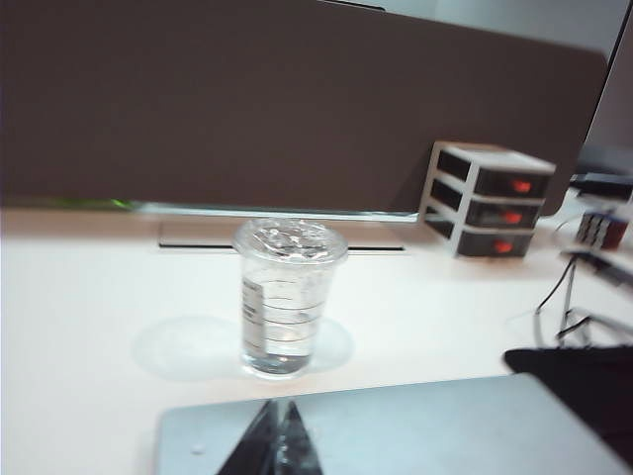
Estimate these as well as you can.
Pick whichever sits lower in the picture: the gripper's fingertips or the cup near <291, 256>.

the gripper's fingertips

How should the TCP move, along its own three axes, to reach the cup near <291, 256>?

1.9cm to the left, 9.9cm down, 22.8cm forward

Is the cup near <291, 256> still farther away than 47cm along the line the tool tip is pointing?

no

